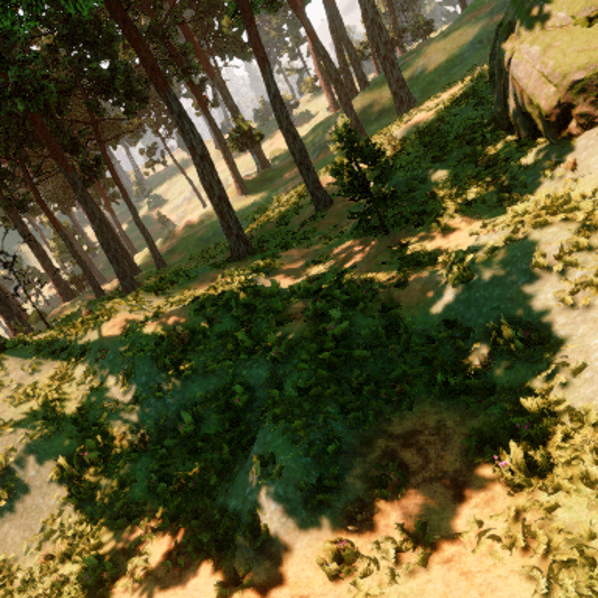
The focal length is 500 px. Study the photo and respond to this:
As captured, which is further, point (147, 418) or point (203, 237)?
point (203, 237)

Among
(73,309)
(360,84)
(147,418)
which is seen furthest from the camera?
(360,84)

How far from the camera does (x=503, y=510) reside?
701 cm

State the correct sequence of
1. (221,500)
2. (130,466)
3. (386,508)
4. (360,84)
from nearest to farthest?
(386,508) → (221,500) → (130,466) → (360,84)

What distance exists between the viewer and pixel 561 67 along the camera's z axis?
40.8 feet

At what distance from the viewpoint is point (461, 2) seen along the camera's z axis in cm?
6799

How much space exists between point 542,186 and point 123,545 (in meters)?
12.7

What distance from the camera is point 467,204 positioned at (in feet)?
46.5

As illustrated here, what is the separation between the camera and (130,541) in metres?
10.3

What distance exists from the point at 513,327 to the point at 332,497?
4106 millimetres

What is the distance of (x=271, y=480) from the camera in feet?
28.0

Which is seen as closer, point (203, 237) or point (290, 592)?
point (290, 592)

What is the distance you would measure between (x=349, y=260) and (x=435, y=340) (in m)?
5.91

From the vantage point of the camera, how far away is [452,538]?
699 centimetres

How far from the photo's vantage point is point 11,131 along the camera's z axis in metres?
32.7

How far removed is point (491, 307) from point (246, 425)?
5.52 meters

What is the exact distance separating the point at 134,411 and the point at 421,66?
125 ft

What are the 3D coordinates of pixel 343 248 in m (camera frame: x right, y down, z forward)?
(1.36, -1.62, 16.99)

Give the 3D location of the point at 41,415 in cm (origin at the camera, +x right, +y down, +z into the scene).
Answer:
(-760, 342, 1362)

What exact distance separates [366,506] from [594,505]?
3037mm

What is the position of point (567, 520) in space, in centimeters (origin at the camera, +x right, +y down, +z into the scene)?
(322, 273, 641)

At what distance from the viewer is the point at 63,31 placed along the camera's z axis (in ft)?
101
